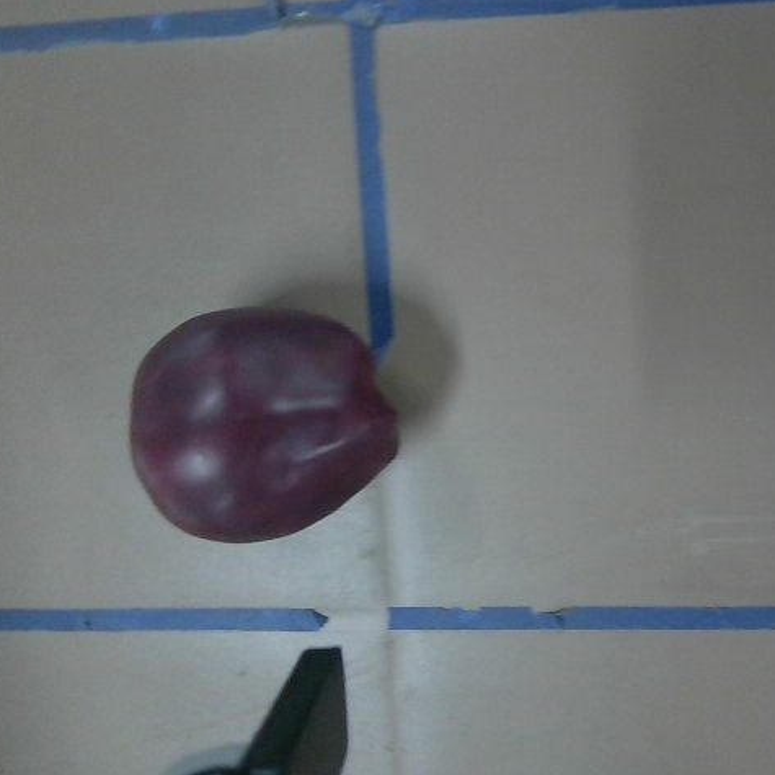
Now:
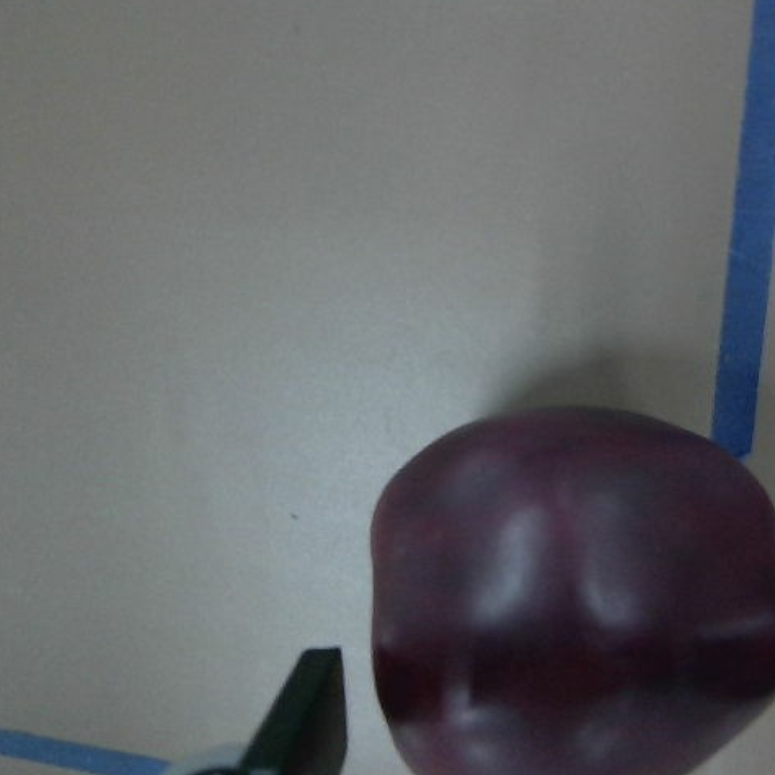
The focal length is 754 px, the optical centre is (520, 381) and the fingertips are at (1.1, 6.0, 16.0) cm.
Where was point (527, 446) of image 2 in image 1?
[215, 325]
